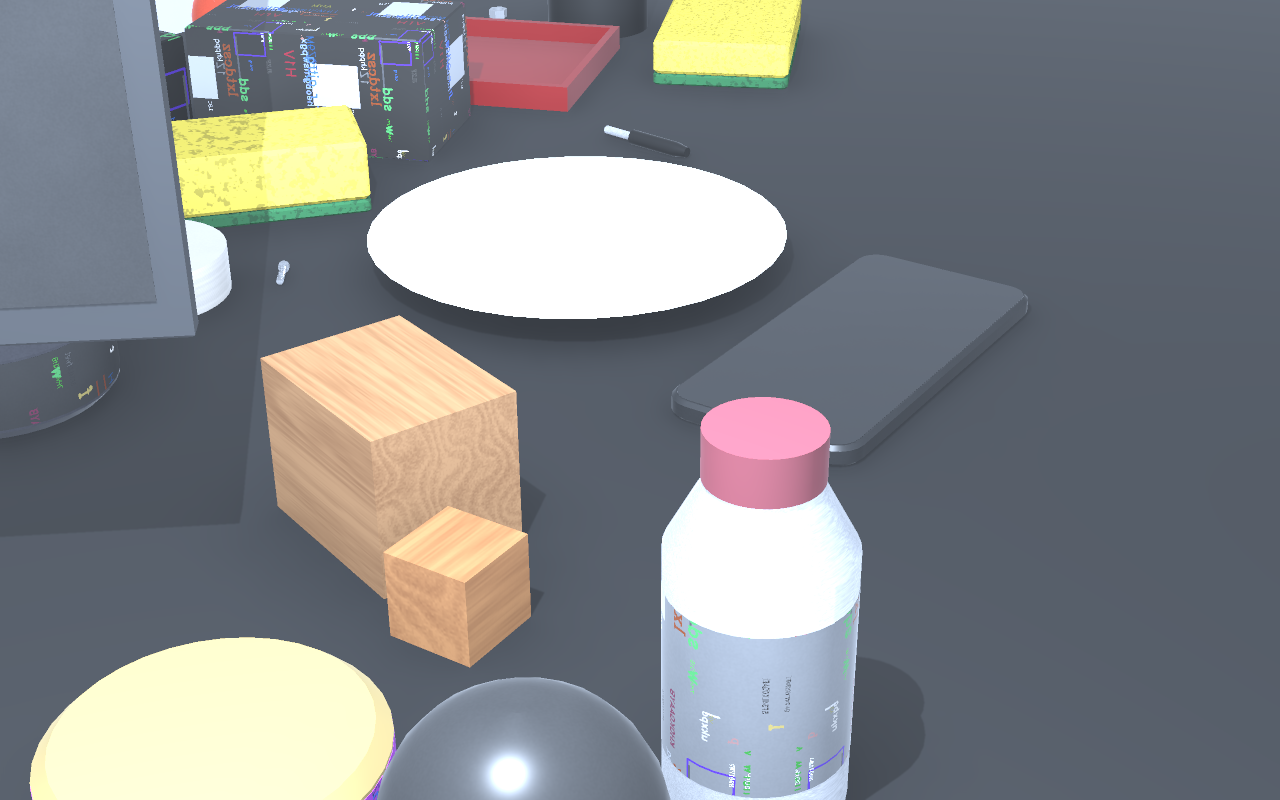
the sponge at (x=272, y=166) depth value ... 78.4cm
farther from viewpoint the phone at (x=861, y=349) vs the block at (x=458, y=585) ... the phone
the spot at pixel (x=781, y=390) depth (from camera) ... 63.3cm
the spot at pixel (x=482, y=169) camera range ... 81.1cm
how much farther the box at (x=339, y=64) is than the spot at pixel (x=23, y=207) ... 38.2cm
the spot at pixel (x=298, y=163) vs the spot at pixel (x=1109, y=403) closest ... the spot at pixel (x=1109, y=403)
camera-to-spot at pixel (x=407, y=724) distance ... 48.1cm
